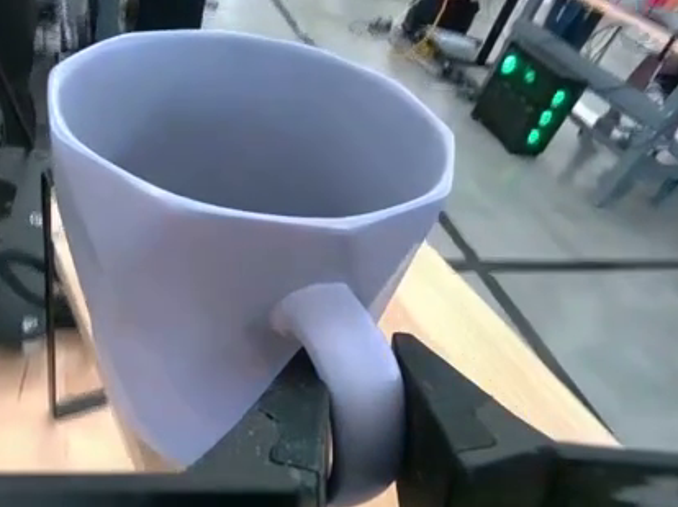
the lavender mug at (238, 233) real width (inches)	3.7
